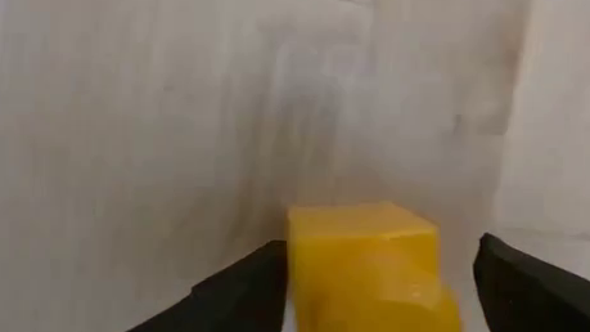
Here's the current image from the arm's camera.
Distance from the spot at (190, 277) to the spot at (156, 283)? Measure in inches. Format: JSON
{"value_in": 0.4}

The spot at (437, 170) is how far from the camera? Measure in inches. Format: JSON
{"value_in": 4.7}

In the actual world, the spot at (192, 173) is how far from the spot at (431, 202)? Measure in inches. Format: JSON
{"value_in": 2.7}

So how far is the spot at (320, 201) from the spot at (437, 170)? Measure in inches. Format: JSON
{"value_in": 1.4}

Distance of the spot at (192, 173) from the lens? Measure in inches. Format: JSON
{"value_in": 4.5}

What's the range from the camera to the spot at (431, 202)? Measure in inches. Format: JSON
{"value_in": 4.7}

